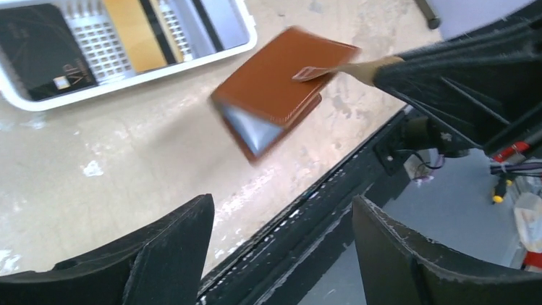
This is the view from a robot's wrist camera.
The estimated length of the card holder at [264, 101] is 11 cm.
